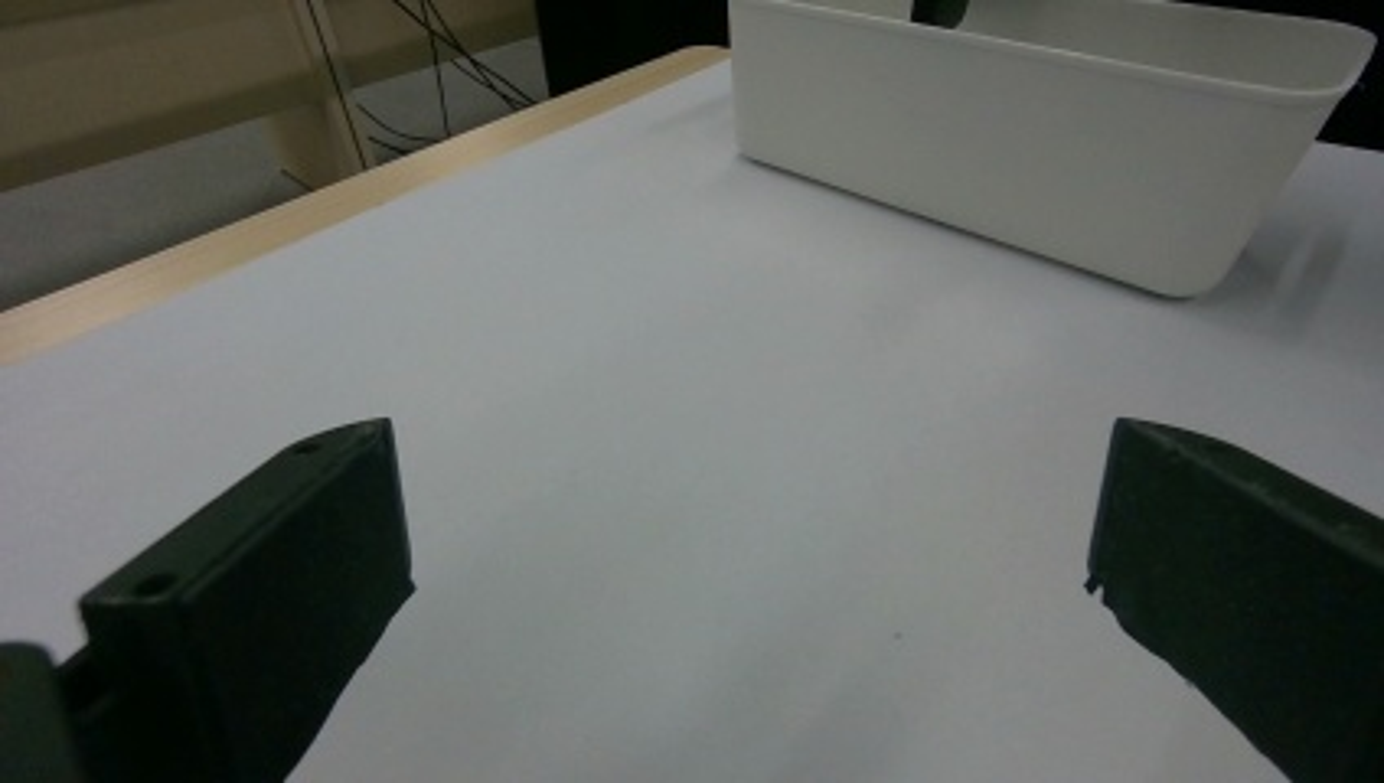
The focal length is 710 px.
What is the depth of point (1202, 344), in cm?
30.2
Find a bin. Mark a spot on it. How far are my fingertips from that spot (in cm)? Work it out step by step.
Where the fingertips would meet: pixel (752, 439), depth ≈ 11.4 cm
Bin: pixel (1013, 154), depth ≈ 32.4 cm
Forward = object depth − fingertip depth = 32.4 − 11.4 = 21.0 cm
Right of the fingertips ≈ 13.8 cm
Down from the fingertips ≈ -11.6 cm
Total distance = √(forward² + right² + down²) = √(21.0² + 13.8² + (-11.6)²) = 27.7 cm
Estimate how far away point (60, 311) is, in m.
0.36
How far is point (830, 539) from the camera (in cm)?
22.9
